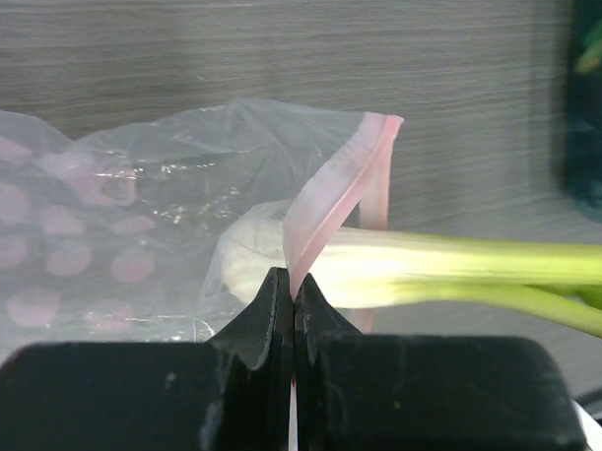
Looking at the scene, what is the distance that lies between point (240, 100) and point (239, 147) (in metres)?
0.04

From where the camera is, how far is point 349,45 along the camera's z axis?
350mm

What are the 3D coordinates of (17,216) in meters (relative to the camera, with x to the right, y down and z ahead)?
(-0.219, -0.007, 0.295)

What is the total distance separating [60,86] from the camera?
0.937ft

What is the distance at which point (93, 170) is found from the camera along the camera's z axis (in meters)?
0.30

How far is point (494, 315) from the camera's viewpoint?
0.45 m

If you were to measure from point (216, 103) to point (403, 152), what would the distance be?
184mm

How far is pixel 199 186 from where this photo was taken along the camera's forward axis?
0.33 m

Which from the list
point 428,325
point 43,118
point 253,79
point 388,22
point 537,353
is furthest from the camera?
point 428,325

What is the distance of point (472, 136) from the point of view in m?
0.41

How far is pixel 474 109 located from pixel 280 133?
0.692 feet

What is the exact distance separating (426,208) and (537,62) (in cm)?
20.5

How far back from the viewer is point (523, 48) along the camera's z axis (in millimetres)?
410

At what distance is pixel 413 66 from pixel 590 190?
9.40 inches

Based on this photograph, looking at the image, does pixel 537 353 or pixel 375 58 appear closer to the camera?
pixel 537 353

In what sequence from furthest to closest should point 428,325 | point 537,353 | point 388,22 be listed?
1. point 428,325
2. point 388,22
3. point 537,353

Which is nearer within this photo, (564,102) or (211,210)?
(211,210)

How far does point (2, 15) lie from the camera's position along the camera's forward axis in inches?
10.60

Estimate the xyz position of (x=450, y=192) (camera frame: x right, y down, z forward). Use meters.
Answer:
(0.158, -0.035, 0.407)

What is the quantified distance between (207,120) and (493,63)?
0.983ft

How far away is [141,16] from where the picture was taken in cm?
29.5

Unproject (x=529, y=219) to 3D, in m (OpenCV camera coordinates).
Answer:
(0.266, -0.007, 0.447)

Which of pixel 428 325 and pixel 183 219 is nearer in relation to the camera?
pixel 183 219
